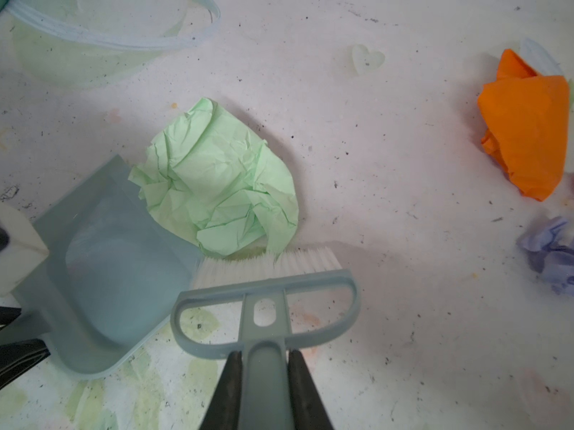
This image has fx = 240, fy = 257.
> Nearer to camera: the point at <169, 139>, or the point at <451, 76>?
The point at <169, 139>.
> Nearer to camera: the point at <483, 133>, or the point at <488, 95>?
The point at <488, 95>.
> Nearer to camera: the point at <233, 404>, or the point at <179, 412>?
The point at <233, 404>.
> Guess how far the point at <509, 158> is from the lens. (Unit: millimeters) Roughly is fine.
207 millimetres.
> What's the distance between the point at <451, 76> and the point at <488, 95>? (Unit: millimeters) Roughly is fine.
63 millimetres.
